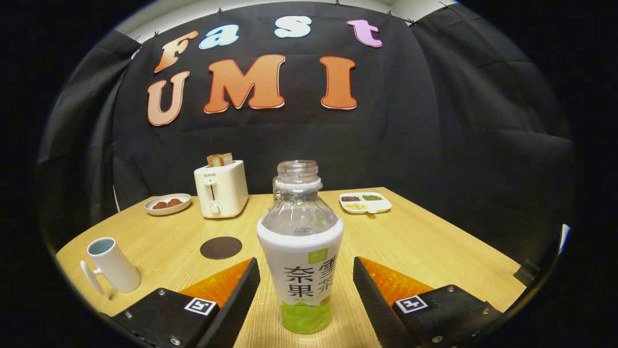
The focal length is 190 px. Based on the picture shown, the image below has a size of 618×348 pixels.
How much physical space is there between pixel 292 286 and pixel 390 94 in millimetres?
896

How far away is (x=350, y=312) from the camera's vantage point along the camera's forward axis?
169 mm

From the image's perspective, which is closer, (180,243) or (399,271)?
(399,271)

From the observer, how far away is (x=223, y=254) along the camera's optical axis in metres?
0.303

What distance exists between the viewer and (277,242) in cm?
10.2

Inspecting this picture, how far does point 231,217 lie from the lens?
0.487 meters

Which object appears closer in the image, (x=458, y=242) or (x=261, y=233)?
(x=261, y=233)

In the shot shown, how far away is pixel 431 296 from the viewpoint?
0.195 feet

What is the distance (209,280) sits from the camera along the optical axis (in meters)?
0.092

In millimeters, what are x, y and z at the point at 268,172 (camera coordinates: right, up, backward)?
(-164, 8, -751)

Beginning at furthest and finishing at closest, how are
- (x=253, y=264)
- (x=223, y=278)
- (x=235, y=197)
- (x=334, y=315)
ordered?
(x=235, y=197)
(x=334, y=315)
(x=253, y=264)
(x=223, y=278)

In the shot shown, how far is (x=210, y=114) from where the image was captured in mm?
690

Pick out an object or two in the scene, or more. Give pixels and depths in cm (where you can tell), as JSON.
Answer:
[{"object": "dark round coaster", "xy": [220, 248], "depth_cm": 32.6}, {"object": "uncapped bottle", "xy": [302, 257], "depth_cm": 10.2}, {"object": "wooden table", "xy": [426, 245], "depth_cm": 30.4}, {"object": "white cup", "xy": [110, 263]}]

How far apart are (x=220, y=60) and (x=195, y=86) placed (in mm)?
187

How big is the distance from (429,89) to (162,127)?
135.8cm

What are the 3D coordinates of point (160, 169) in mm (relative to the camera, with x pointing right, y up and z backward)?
(-759, 43, -737)

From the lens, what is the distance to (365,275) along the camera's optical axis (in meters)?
0.108

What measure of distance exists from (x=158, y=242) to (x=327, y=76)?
0.886m
